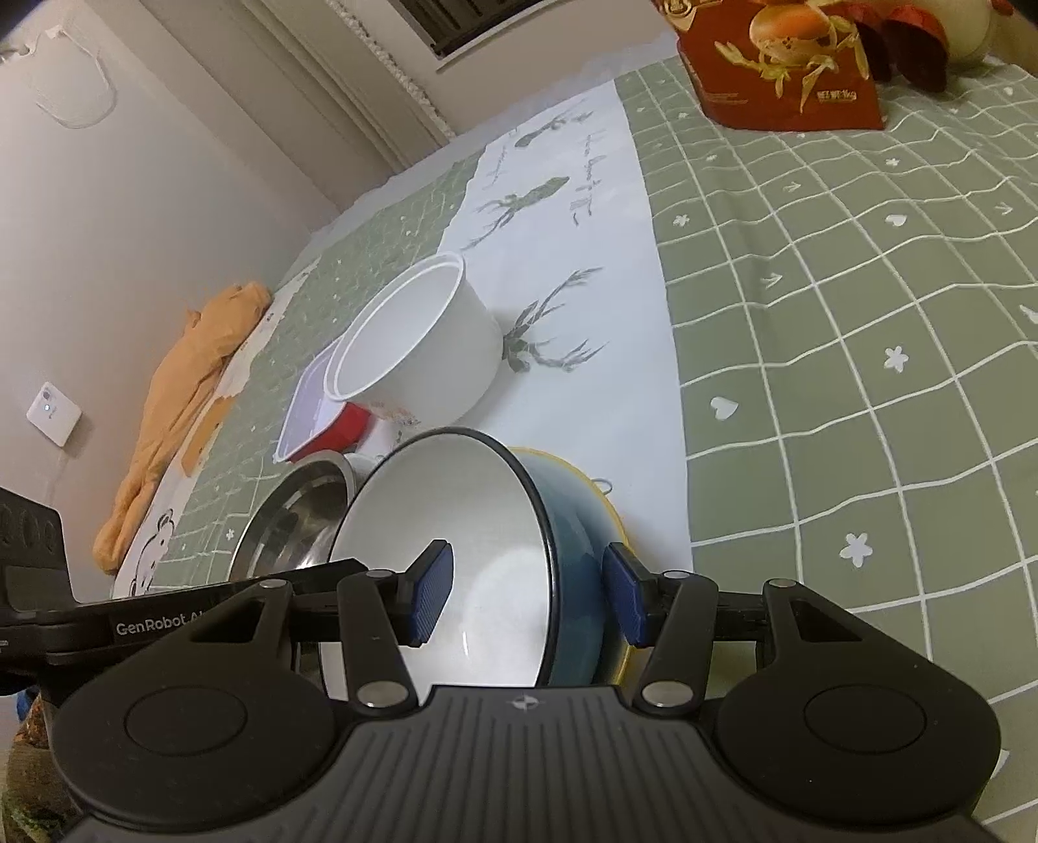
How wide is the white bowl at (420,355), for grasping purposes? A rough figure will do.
11 centimetres
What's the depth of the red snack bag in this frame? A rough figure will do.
30 centimetres
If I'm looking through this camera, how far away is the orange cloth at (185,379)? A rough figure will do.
106 centimetres
